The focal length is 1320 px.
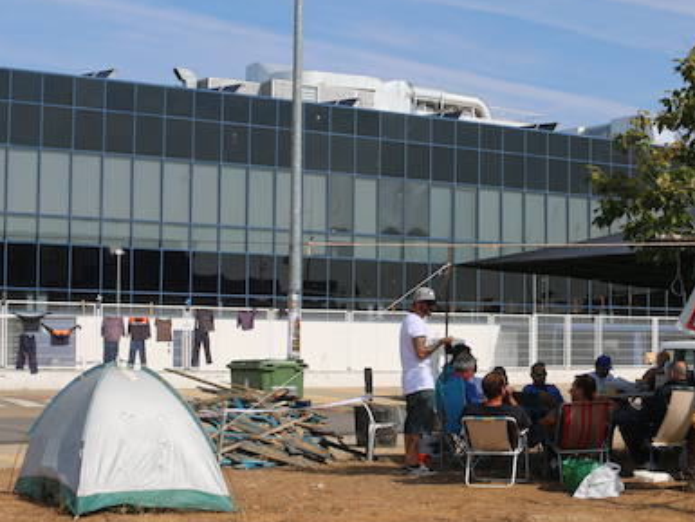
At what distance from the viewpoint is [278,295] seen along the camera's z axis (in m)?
46.1

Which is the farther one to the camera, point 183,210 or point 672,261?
point 183,210

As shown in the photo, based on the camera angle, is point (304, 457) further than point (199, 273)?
No

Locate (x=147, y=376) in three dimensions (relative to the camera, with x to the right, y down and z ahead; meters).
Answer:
(-1.75, 1.01, 11.61)

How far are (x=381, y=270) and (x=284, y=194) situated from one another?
449cm

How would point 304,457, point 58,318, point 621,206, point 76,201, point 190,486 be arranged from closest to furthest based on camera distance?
point 190,486
point 304,457
point 621,206
point 58,318
point 76,201

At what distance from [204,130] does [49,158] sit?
17.5ft

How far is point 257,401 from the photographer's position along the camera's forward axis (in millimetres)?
15444

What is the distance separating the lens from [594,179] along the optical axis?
17.6 metres

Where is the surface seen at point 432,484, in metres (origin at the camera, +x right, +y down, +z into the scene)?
(0.84, 2.23, 13.05)

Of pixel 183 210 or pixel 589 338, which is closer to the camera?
pixel 589 338

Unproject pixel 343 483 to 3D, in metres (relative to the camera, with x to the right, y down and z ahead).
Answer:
(-0.04, 2.23, 13.22)

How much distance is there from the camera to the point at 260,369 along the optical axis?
19.5 meters

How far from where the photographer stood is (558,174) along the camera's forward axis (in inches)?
1997

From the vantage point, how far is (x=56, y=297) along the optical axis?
43.7 meters

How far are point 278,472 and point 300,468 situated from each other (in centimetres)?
42

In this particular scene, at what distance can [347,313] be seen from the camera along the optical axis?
37.3m

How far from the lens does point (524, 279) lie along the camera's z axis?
50465 mm

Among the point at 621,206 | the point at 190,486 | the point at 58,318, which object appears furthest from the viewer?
the point at 58,318

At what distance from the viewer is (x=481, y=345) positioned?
37.1 m

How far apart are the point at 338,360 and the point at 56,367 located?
8.05 meters

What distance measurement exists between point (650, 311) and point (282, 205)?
1561cm

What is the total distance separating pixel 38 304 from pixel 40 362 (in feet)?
5.05
